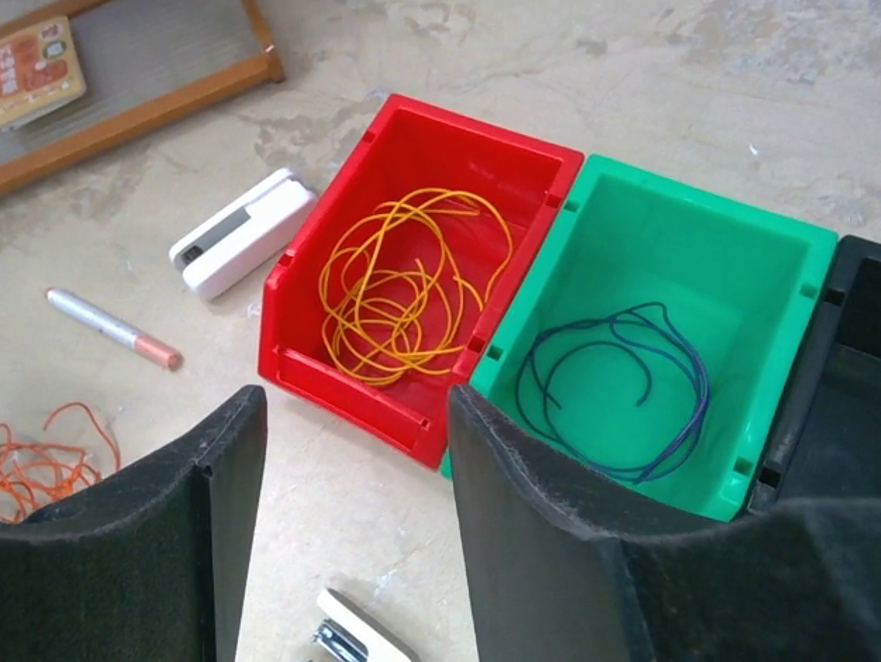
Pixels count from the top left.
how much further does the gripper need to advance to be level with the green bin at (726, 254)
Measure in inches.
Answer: Roughly 6 inches.
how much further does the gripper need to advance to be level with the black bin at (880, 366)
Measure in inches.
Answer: Roughly 4 inches.
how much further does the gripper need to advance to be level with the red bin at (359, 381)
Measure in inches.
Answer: Roughly 4 inches.
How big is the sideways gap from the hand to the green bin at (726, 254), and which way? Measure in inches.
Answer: I'd say 8 inches to the right.
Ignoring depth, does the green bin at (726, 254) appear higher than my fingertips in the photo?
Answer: Yes.
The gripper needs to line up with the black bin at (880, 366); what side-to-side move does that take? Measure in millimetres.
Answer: Roughly 280 millimetres to the right for the black bin at (880, 366).
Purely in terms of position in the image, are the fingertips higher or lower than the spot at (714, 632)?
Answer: In the image, the fingertips appear higher than the spot at (714, 632).
